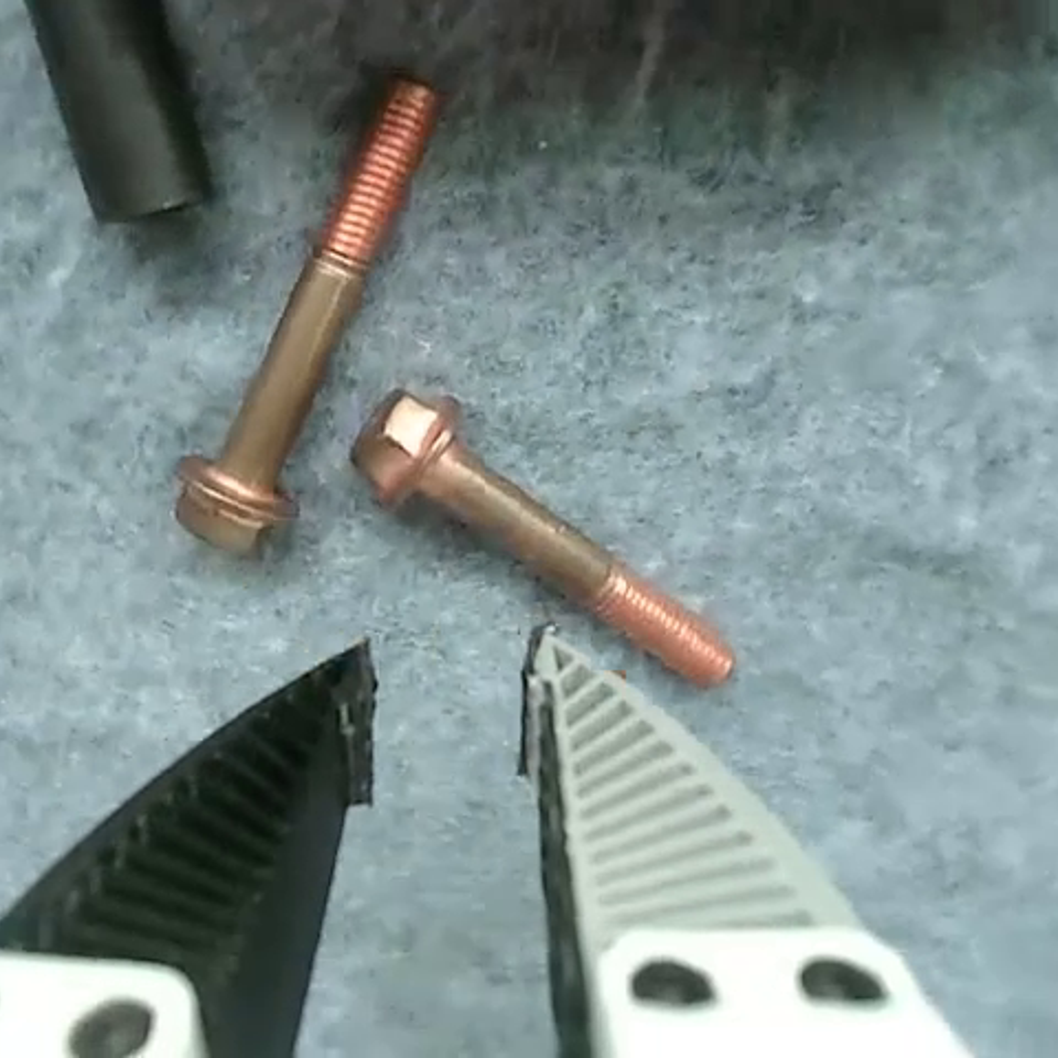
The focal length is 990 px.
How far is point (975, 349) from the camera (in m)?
0.160
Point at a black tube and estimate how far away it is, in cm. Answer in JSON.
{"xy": [120, 106], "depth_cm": 13.4}
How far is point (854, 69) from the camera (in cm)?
14.8
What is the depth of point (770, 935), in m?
0.076
